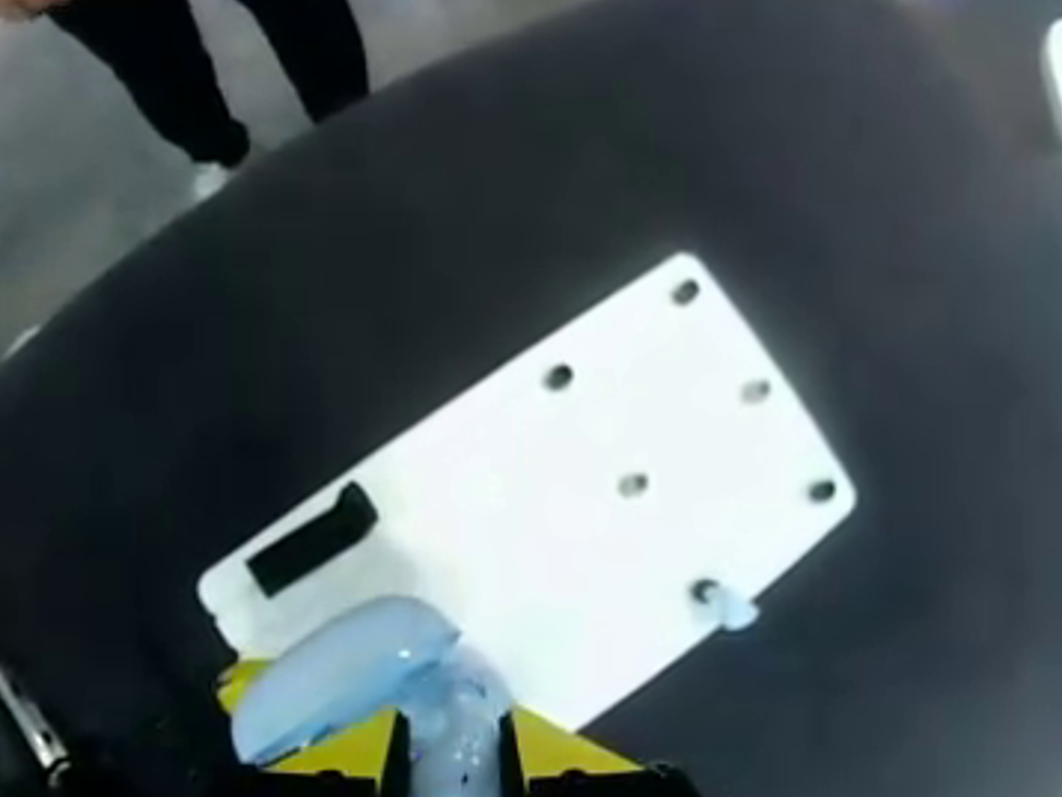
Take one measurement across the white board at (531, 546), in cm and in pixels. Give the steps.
Real size ~ 15.9 cm
Endpoints: (438, 408), (629, 692)
Size in the image = sqrt((629 - 438)**2 + (692 - 408)**2) = 342 px
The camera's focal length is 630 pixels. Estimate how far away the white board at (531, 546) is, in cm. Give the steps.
Depth = focal length * real size / size in the image = 630 * 15.9 / 342 = 29.3 cm
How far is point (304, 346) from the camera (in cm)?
29.6
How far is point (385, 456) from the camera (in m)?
0.285
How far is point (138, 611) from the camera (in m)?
0.283
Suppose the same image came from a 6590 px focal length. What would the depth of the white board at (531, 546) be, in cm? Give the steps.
Depth = focal length * real size / size in the image = 6590 * 15.9 / 342 = 306.4 cm
